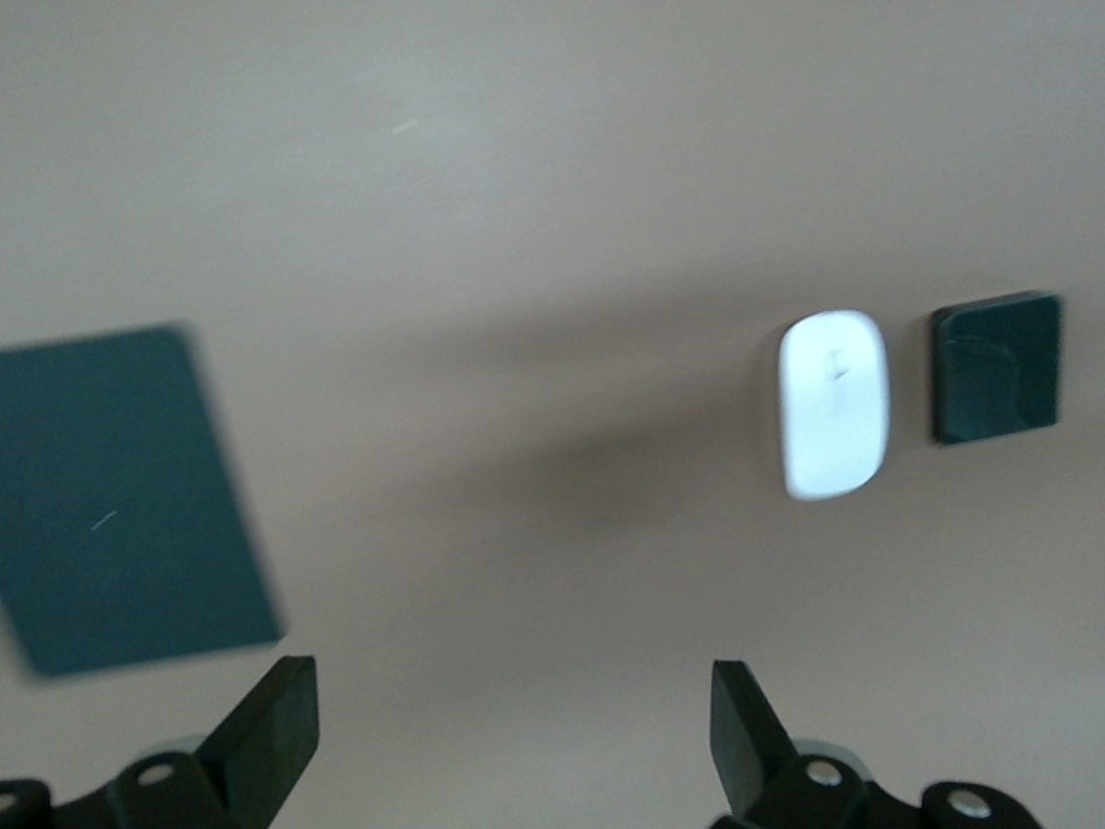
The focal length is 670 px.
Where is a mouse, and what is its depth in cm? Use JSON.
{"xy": [833, 403], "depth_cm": 40.0}
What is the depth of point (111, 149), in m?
0.338
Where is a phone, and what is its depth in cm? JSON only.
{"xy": [997, 367], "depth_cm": 40.2}
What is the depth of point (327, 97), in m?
0.340
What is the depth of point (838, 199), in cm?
37.4
